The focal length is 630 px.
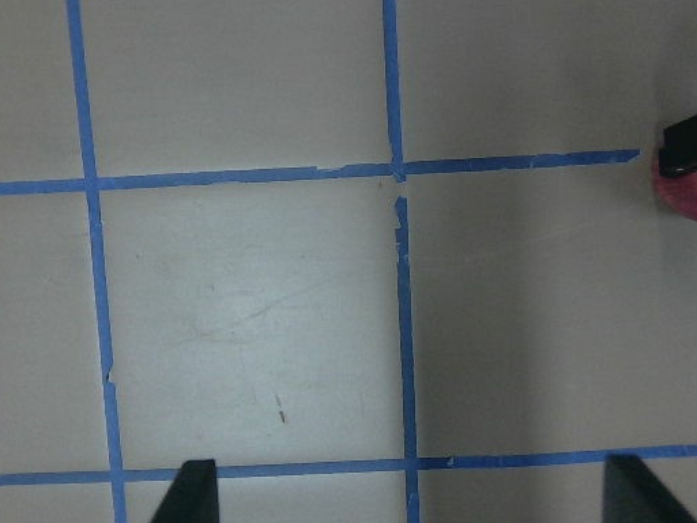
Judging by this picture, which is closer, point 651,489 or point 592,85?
point 651,489

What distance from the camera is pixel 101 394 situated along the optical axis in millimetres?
517

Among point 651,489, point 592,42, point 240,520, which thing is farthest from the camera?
point 240,520

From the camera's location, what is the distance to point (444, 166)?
484mm

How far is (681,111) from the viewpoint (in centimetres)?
47.3

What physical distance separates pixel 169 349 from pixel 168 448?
3.28 inches

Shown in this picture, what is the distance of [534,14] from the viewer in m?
0.47

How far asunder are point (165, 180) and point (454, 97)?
0.760 ft

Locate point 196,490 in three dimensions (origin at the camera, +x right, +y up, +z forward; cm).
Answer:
(-3.1, -4.7, 13.2)

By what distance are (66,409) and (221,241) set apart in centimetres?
18.9

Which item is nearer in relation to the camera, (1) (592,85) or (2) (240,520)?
(1) (592,85)

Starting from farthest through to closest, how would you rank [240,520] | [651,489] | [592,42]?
[240,520] > [592,42] > [651,489]

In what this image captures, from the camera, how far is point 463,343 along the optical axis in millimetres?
503

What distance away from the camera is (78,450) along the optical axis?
525 millimetres

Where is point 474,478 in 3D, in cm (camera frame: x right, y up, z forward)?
(10.3, -17.7, 51.8)

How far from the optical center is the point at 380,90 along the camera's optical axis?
478 mm

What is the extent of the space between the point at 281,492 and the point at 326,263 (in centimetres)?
19.3

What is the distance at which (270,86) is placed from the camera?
0.48m

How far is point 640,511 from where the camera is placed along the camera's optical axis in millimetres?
126

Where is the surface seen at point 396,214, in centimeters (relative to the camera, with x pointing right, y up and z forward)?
(3.8, 3.7, 49.0)

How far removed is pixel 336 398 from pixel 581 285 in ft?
0.70

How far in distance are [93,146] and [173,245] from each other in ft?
0.32
